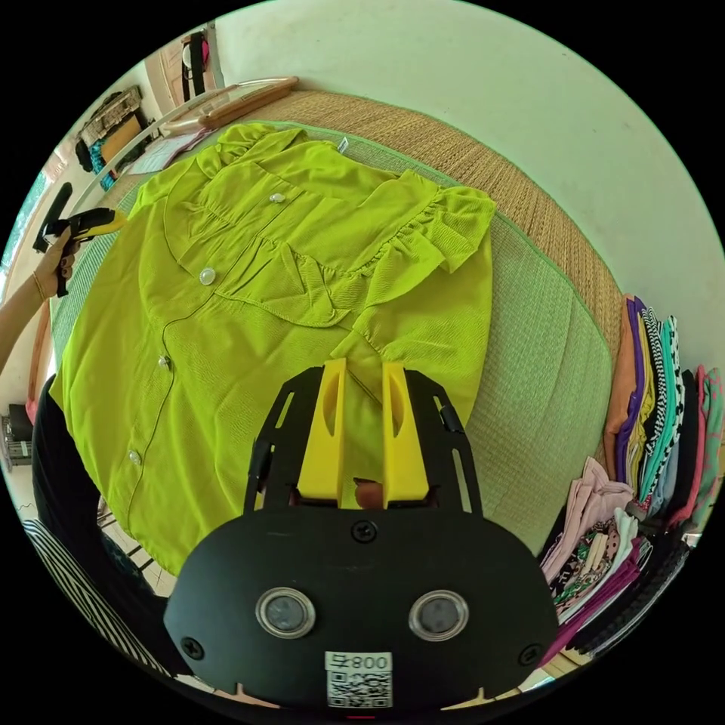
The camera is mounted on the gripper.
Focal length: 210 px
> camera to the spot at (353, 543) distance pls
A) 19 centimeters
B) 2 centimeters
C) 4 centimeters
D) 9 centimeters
C)
